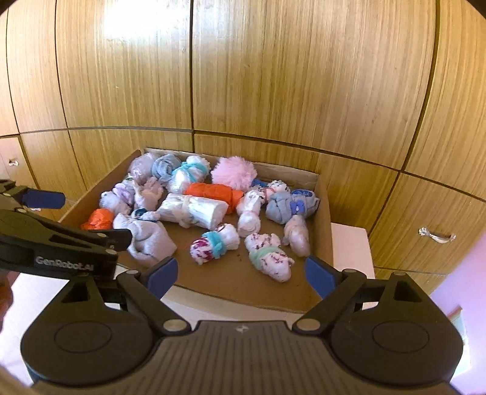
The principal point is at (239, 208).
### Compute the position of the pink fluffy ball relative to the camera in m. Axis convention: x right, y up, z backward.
(-0.014, 0.039, -0.276)

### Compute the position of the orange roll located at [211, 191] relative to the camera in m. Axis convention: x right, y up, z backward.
(-0.039, 0.015, -0.265)

